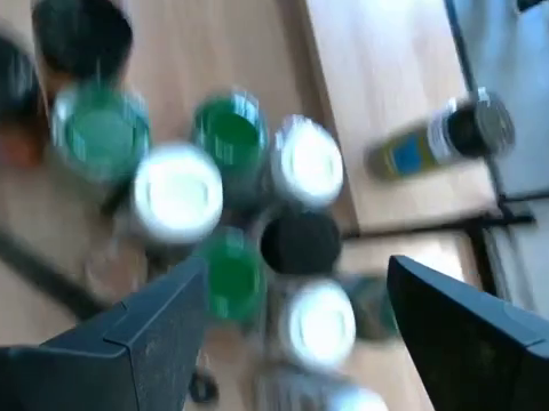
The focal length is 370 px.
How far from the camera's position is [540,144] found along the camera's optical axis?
6.899 ft

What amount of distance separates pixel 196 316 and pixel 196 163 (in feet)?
0.364

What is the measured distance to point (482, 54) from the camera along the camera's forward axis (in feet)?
6.478

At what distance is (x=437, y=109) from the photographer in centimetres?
38.5

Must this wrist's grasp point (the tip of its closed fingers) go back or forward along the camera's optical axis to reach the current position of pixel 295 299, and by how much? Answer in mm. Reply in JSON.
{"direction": "forward", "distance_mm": 98}

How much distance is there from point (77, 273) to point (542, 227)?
93.27 inches

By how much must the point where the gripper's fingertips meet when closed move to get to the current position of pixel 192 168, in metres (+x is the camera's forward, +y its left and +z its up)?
(0.078, 0.050, 0.037)

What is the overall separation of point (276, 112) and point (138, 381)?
307mm

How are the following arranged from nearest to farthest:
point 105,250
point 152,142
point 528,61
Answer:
point 105,250
point 152,142
point 528,61

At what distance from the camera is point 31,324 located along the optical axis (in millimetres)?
231

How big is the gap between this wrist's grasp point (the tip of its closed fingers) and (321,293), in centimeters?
10.9

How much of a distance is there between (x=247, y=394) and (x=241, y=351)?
0.110 ft

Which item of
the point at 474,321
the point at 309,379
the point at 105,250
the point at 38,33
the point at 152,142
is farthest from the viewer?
the point at 152,142

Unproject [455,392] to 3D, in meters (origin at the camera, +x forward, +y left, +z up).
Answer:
(0.075, -0.037, -0.038)

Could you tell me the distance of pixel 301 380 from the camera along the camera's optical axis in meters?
0.250

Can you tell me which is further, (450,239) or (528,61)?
(528,61)

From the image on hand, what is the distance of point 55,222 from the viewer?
246 mm

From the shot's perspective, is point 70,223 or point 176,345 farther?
point 70,223

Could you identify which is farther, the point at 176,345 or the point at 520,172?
the point at 520,172

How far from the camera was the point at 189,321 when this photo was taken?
0.278ft

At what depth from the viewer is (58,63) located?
0.550 ft

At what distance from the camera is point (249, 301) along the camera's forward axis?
0.190m

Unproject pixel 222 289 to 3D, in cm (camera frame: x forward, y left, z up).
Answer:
(18.5, 2.6, -4.2)

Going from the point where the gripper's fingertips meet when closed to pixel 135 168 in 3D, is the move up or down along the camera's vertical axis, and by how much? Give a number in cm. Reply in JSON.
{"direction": "up", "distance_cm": 3.7}

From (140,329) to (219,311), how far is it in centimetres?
12.5

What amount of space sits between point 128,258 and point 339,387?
150 millimetres

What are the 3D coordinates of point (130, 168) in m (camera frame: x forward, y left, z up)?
(0.177, 0.070, 0.018)
